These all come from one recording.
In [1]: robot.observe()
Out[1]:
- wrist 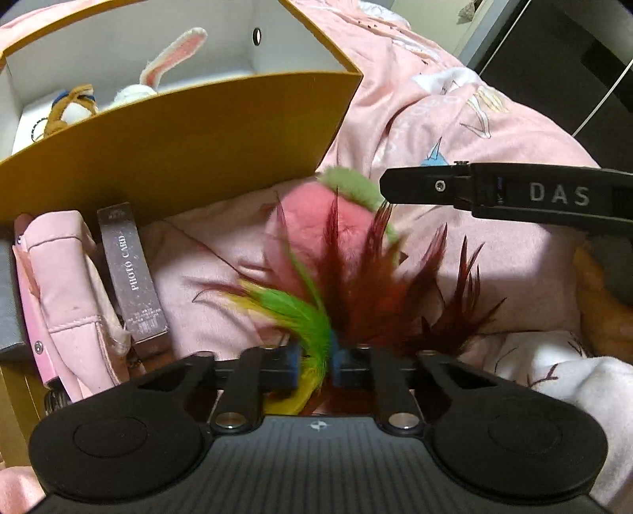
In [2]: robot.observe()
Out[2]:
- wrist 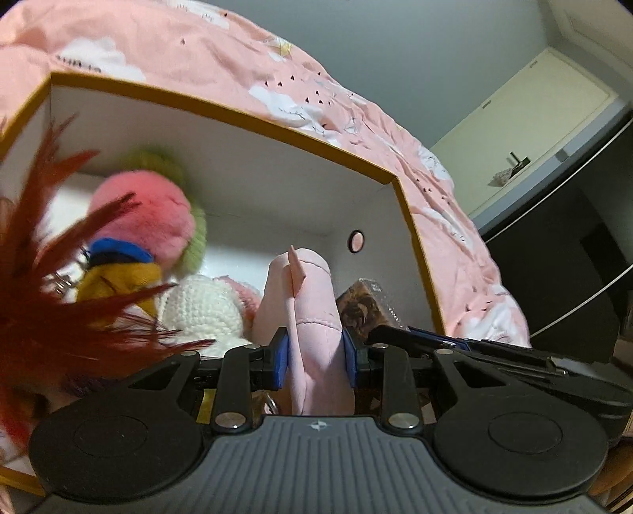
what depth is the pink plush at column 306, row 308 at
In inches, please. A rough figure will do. around 6 inches
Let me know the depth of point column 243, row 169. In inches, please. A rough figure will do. around 9 inches
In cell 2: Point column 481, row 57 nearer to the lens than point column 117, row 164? no
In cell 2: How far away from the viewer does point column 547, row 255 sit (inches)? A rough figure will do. around 63 inches
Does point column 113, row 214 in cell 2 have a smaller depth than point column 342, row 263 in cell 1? yes
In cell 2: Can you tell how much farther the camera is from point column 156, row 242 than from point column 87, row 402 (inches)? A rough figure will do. around 5 inches
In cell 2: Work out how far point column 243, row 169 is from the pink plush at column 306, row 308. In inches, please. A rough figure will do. around 5 inches
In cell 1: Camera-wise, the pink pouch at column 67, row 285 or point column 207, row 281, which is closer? the pink pouch at column 67, row 285
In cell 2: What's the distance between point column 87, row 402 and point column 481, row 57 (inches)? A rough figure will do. around 108 inches
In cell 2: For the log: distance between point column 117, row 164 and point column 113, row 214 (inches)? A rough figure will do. around 4 inches
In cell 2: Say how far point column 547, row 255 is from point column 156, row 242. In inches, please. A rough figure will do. around 87 inches
